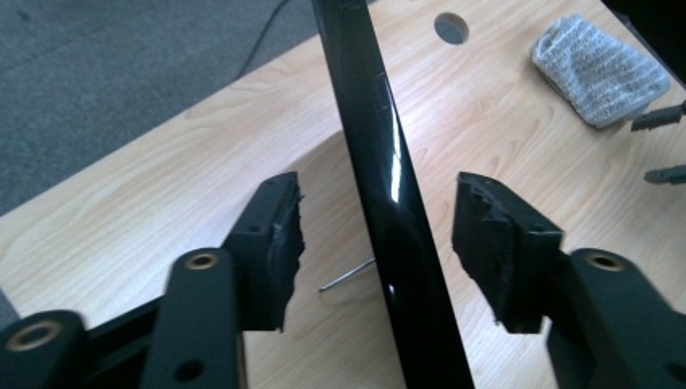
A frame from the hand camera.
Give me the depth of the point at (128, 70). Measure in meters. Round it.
1.02 meters, roughly.
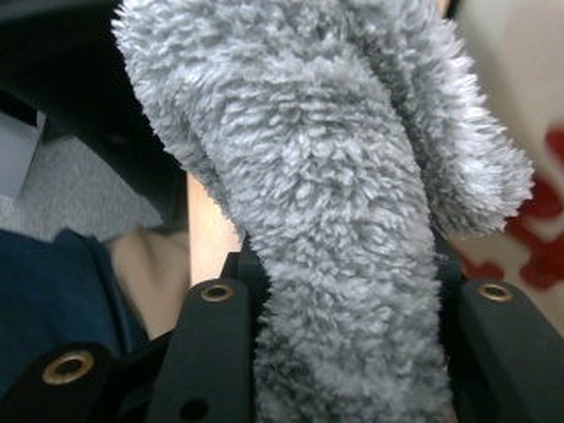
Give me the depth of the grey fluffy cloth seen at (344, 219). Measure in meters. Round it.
0.07 meters, roughly.
